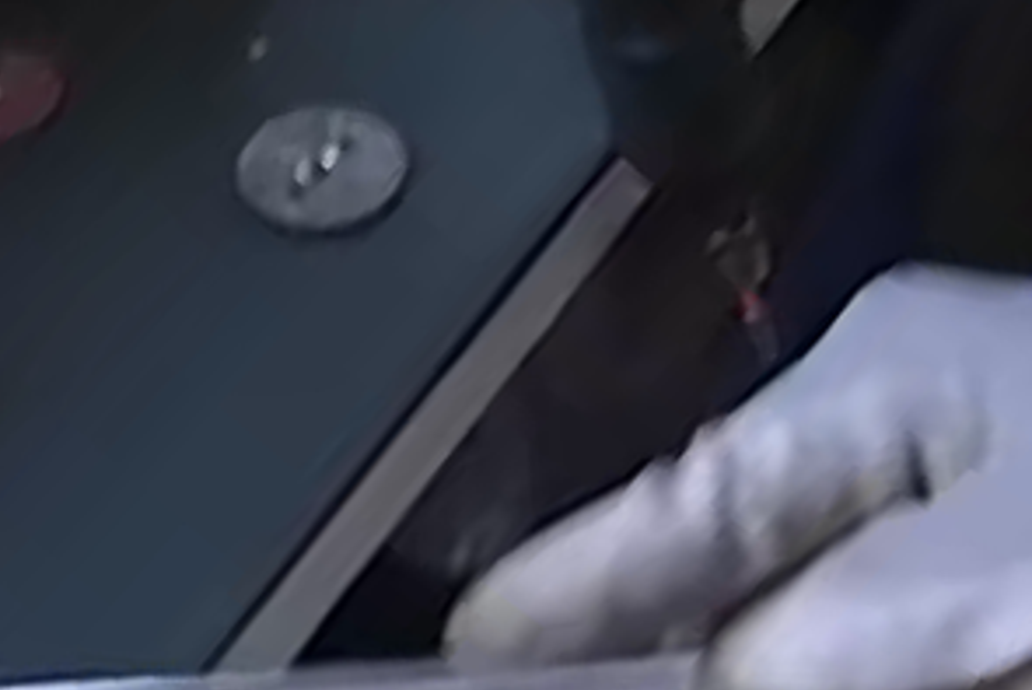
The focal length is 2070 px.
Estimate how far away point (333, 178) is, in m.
0.592
